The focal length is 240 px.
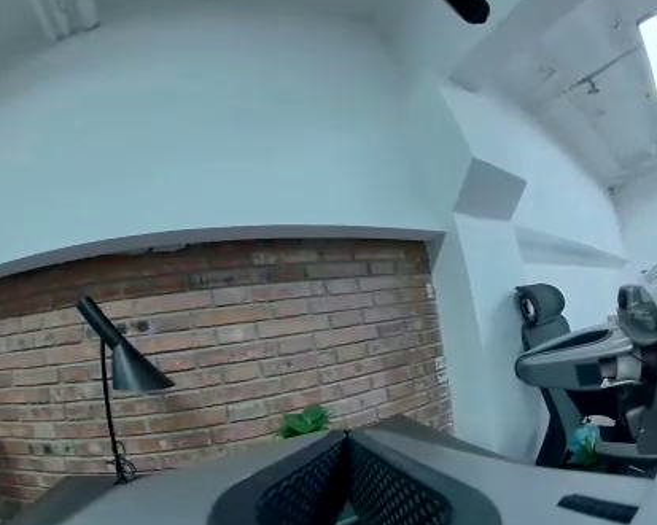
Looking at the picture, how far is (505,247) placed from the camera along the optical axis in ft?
3.032

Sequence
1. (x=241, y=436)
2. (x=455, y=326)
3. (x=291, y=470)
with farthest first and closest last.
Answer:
(x=455, y=326) → (x=241, y=436) → (x=291, y=470)

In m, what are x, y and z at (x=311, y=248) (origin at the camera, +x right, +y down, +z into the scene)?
(-0.062, -0.049, 0.866)

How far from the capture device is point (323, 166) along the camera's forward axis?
0.820 meters

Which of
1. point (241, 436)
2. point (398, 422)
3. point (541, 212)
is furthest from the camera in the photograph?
point (541, 212)

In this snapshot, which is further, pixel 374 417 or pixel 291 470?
pixel 374 417

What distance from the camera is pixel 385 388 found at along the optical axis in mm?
778

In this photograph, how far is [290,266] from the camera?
82.3cm

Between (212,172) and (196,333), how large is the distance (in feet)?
1.582

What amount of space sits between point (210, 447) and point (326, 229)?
2.554 ft

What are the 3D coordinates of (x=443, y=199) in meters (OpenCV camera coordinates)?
(0.454, -0.268, 0.914)

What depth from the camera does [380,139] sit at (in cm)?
96.0

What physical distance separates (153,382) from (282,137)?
2.688 ft

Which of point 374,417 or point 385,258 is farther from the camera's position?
point 385,258

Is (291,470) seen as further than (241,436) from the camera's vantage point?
No

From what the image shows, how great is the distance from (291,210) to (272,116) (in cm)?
39.3

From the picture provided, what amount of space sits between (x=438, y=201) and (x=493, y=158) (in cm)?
29.3

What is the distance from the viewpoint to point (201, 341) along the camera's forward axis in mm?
666

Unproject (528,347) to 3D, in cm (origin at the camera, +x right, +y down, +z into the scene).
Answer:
(67.5, 26.1, 61.1)

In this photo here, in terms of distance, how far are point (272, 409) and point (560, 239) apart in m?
2.054

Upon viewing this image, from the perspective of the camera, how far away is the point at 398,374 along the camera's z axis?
2.654 ft

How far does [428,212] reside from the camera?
915 millimetres

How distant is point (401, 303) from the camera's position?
35.81 inches
